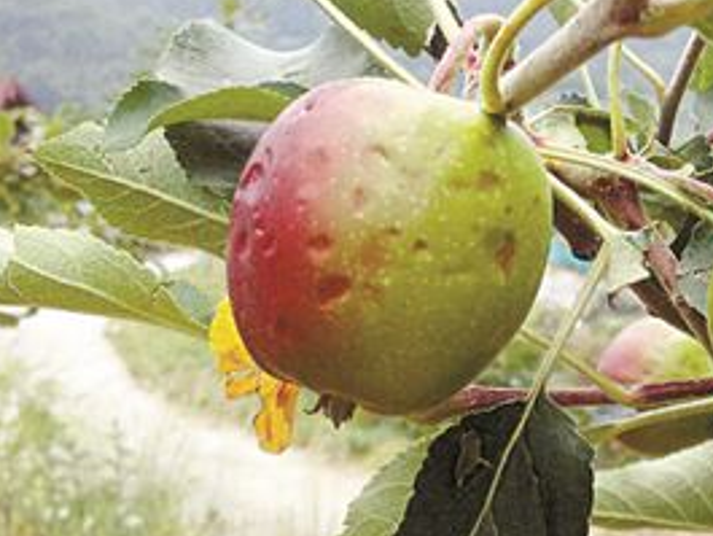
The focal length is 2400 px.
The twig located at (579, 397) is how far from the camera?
493 millimeters.

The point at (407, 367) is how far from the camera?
359 millimeters.

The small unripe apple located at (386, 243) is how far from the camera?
354 millimeters.

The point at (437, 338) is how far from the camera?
358 millimeters.

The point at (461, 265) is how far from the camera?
356 millimeters.

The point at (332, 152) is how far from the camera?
355 millimeters.

